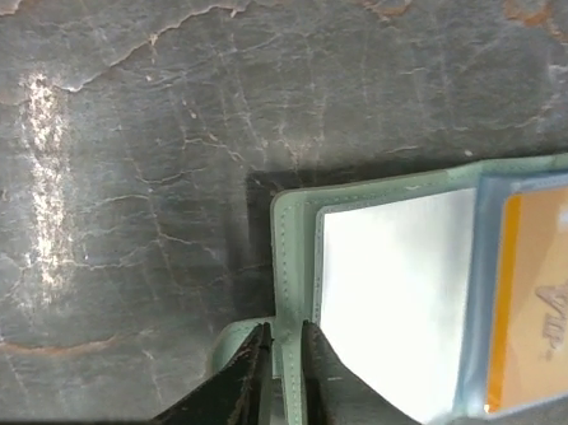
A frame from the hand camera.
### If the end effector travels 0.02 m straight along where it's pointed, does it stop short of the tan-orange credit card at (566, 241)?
Yes.

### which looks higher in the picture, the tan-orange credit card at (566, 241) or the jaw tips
The tan-orange credit card at (566, 241).

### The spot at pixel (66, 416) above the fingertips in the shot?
No.

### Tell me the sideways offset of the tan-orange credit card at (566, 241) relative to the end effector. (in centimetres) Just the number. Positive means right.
9.7

